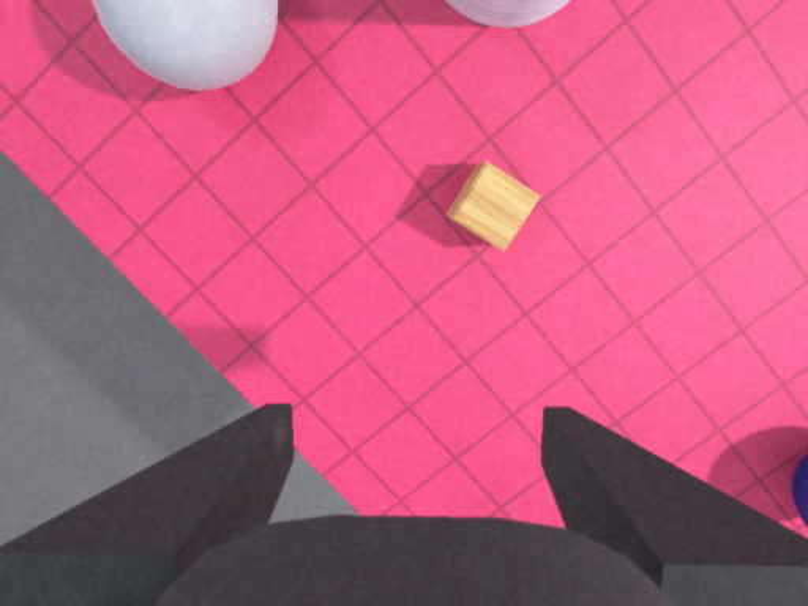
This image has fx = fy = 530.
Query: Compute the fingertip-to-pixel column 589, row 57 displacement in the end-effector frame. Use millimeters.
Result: right: 77 millimeters, up: 128 millimeters and forward: 115 millimeters
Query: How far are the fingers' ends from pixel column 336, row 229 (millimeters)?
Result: 131 millimeters
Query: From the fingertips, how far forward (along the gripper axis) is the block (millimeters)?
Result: 88 millimeters
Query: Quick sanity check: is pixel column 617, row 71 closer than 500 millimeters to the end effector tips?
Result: yes
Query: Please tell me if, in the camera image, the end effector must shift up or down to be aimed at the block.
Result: up
